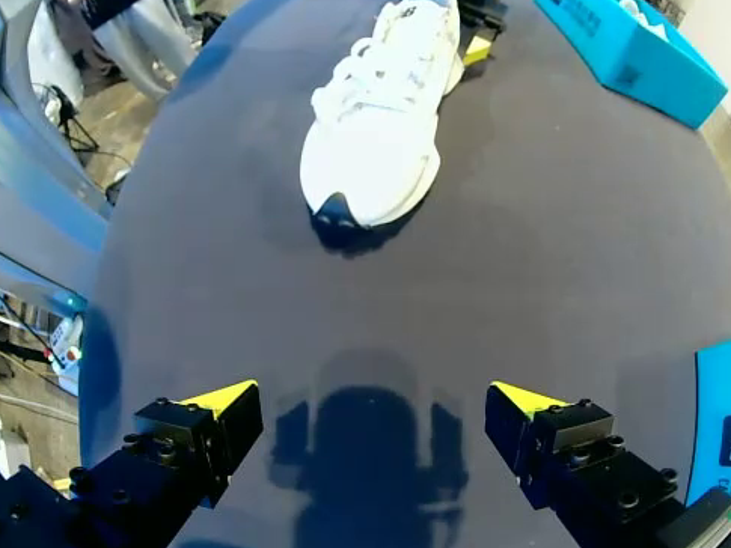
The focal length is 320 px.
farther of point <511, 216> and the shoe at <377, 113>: point <511, 216>
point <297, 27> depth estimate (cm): 37.1
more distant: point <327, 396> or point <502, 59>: point <502, 59>
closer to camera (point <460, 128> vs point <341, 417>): point <341, 417>
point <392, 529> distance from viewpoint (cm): 17.0
